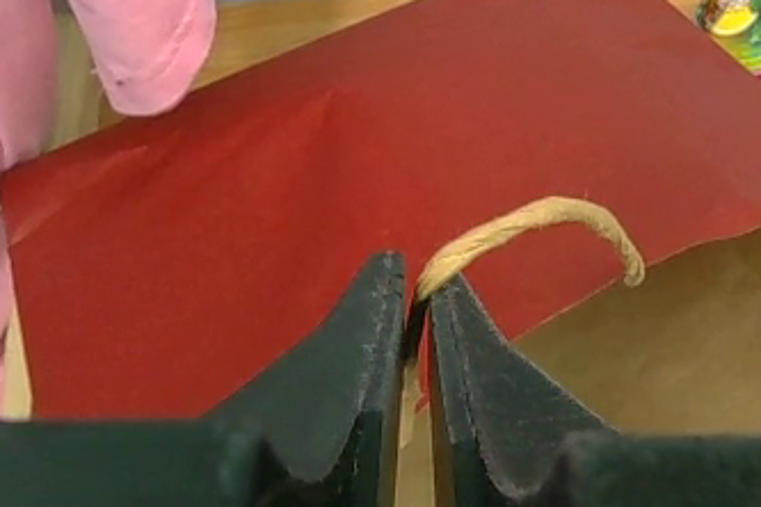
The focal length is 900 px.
**how much to nudge the hand left or right for the paper bag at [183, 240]**
10.0 cm to the left or so.

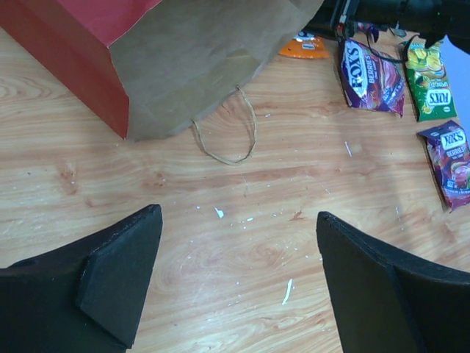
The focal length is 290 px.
**how much to nudge the hand left or right for the bag at [152, 65]**
6.4 cm to the left or so.

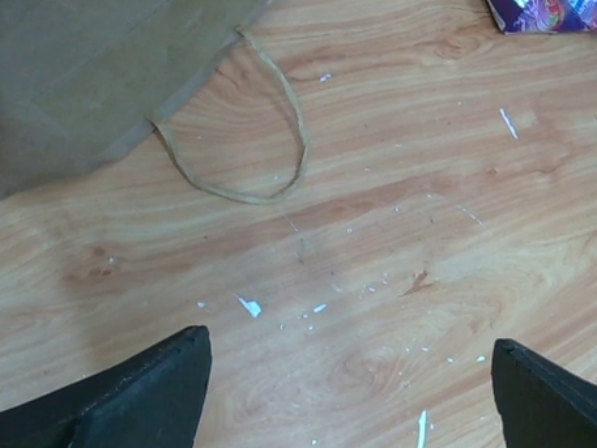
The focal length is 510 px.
**how much to nudge the hand left or right for the bag at [48, 85]**
15.7 cm to the left or so.

